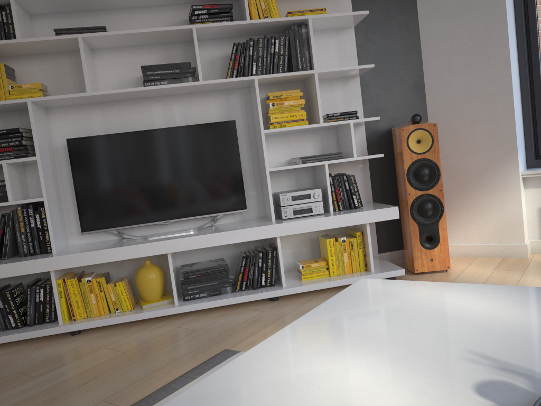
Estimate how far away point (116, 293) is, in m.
2.963
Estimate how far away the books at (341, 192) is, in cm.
327.6
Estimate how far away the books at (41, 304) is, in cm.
296.5
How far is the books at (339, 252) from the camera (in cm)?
323.7
